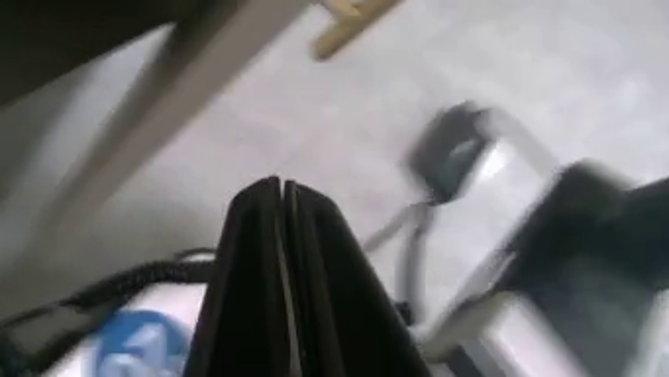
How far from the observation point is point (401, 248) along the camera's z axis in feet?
3.260

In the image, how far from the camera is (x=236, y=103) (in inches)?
36.03

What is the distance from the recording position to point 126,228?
77.9 centimetres

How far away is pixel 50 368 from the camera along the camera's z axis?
45.4 centimetres

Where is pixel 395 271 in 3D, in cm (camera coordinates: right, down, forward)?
(8.7, 12.6, 96.9)

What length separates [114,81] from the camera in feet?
2.761

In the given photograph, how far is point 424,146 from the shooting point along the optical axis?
1132mm

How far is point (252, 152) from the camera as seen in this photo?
0.905 m

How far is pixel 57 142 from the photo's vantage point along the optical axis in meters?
0.757

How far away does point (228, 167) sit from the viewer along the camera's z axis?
2.935ft

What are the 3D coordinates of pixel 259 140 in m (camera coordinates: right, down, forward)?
(-0.110, -0.068, 0.919)
